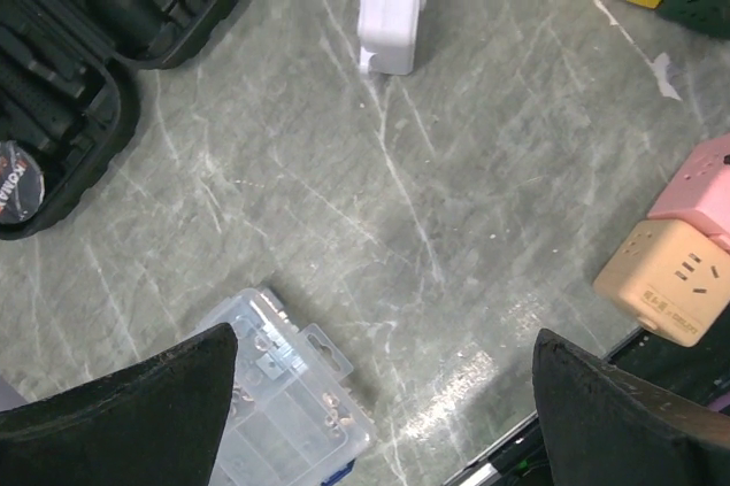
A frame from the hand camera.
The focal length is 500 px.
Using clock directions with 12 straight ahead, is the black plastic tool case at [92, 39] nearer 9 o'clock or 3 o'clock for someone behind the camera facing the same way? 9 o'clock
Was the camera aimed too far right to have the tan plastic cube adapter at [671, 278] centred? no
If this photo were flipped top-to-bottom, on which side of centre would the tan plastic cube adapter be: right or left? right
